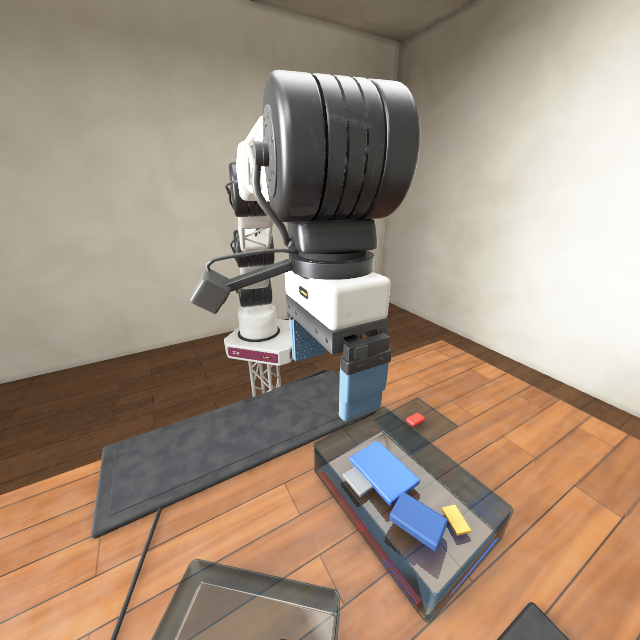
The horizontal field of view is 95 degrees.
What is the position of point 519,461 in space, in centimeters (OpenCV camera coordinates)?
(47.5, 33.7, 69.5)

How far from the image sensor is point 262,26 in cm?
226.2

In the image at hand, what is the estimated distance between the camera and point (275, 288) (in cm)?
312.3

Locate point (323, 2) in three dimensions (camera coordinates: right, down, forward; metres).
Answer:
(0.026, -2.395, 2.202)

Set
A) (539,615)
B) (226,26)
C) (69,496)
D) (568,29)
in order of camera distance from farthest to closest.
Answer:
1. (226,26)
2. (568,29)
3. (69,496)
4. (539,615)

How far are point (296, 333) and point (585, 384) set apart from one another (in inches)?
104.97

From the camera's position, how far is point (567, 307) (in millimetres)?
2093

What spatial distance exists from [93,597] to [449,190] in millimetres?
3182

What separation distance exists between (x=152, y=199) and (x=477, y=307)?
2.937m

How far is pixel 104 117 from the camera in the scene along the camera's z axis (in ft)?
6.615

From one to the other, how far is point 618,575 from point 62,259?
10.112 ft

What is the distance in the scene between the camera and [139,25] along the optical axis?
194.0 centimetres

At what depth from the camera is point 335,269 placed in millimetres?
214

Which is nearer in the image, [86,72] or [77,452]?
[77,452]

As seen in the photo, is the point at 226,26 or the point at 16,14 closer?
the point at 16,14

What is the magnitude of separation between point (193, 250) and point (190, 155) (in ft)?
2.460

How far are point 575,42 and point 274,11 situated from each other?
2.090 m

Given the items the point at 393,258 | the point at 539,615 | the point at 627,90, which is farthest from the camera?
the point at 393,258

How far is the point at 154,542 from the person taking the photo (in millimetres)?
543

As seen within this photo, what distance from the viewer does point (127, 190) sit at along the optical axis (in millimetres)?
2219

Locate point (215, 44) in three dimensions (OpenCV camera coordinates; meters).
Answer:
(-0.774, -2.042, 2.164)

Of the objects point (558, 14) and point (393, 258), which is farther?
point (393, 258)

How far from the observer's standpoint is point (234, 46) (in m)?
2.222
